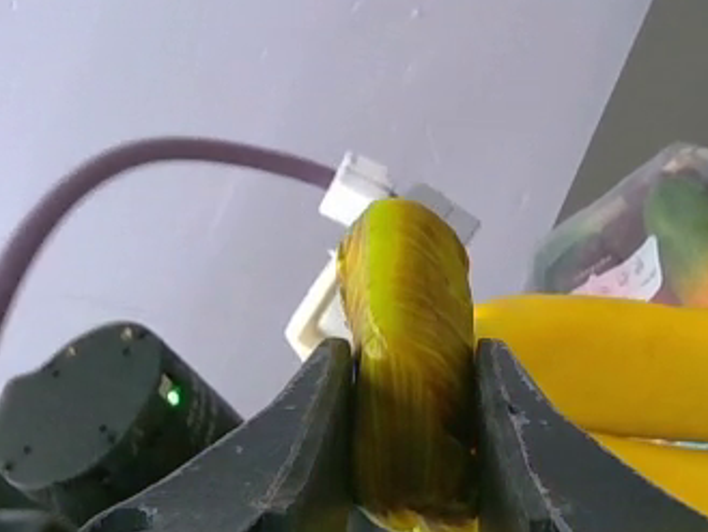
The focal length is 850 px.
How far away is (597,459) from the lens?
9.1 cm

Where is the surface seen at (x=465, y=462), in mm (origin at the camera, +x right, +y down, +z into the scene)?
(17, 29, 126)

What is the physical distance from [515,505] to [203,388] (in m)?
0.187

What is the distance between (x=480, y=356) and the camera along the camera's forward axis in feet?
0.444

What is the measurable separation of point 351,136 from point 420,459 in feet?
2.343

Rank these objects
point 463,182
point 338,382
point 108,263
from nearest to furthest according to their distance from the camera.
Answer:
point 338,382 < point 108,263 < point 463,182

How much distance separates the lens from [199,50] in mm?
770

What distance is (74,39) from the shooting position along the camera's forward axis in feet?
2.434

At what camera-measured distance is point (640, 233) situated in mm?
540

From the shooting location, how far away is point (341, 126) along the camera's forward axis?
81.6 centimetres

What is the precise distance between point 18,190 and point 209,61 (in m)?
0.199

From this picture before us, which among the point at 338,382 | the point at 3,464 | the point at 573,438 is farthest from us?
the point at 3,464

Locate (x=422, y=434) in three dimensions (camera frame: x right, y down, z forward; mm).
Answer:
(10, 25, 124)

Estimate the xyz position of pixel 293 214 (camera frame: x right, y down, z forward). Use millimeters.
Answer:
(-56, -50, 819)

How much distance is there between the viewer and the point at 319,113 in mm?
809

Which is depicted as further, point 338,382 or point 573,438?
point 338,382

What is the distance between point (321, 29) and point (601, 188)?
0.987ft

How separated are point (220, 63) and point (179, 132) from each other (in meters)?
0.073

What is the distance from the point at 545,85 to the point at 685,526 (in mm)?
835

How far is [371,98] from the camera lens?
81.8 cm

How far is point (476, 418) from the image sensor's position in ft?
0.414

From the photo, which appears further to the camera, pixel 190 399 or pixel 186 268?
pixel 186 268
